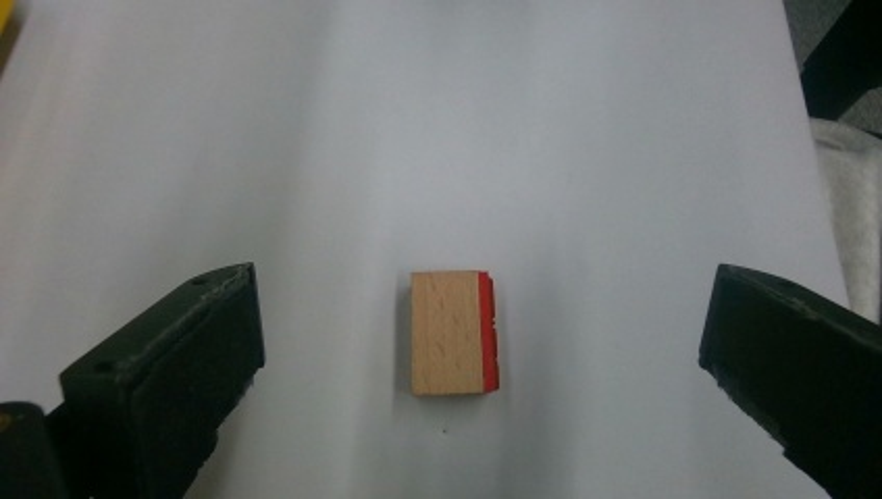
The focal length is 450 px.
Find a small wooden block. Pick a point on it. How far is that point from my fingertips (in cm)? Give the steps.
Where the fingertips would meet: pixel (479, 279), depth ~ 11.4 cm
Small wooden block: pixel (454, 364), depth ~ 12.8 cm
Forward = object depth - fingertip depth = 12.8 - 11.4 = 1.4 cm
Right of the fingertips ~ -0.6 cm
Down from the fingertips ~ 2.5 cm
Distance = sqrt(forward**2 + right**2 + down**2) = sqrt(1.4**2 + (-0.6)**2 + 2.5**2) = 2.9 cm
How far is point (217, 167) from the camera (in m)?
0.165
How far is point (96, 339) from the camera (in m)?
0.144
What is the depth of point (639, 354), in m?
0.145
